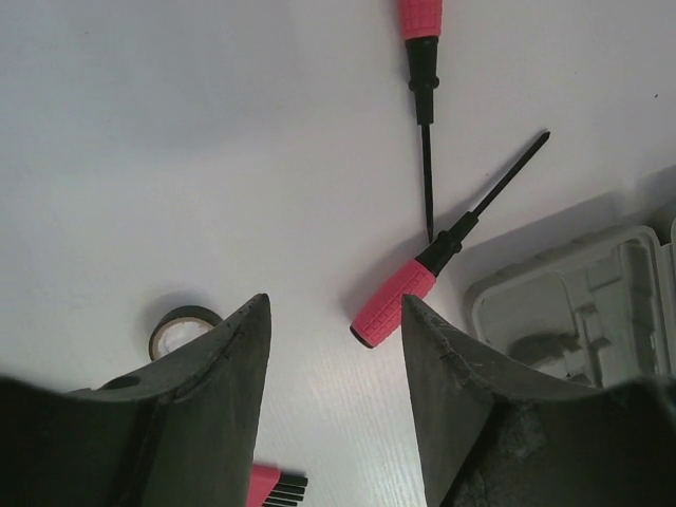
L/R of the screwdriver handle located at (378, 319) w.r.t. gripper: right
